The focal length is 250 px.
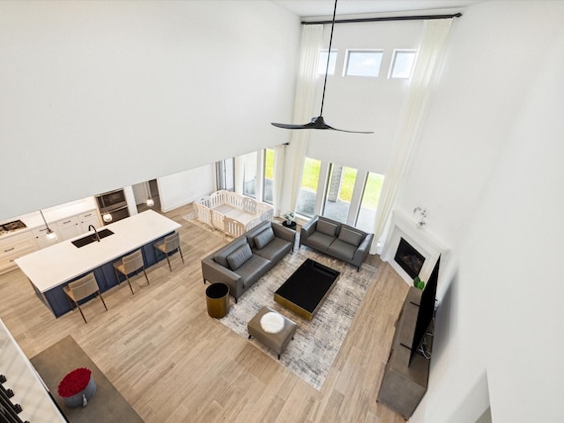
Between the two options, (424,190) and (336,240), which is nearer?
(424,190)

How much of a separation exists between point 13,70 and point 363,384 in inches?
236

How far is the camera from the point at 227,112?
15.8 ft

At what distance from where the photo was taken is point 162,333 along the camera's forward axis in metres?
4.58

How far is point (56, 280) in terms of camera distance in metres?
4.41

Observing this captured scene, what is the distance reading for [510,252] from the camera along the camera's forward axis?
2189mm

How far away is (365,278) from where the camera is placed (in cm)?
617

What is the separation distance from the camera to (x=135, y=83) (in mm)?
3359

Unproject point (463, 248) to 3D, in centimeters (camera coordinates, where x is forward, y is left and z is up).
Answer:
(407, -297, -60)

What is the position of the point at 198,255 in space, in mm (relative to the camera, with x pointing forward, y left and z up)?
(6692, 2268, -1178)

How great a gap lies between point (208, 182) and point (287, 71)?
5.37m

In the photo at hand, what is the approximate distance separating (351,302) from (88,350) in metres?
5.04

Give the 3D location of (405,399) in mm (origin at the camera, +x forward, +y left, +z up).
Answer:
(3403, -1695, -2579)

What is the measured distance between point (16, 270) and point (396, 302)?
29.0 ft

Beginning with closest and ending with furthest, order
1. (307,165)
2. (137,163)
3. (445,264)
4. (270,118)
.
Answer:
(137,163)
(445,264)
(270,118)
(307,165)

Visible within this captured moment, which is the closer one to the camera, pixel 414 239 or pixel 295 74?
pixel 414 239

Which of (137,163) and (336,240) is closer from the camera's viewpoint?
(137,163)

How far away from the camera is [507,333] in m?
1.77

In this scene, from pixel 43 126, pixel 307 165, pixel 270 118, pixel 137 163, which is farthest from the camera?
pixel 307 165

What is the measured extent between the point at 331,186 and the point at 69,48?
6.27m

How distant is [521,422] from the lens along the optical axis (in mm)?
1331

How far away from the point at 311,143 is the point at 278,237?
291cm

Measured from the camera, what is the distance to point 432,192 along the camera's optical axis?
514 centimetres
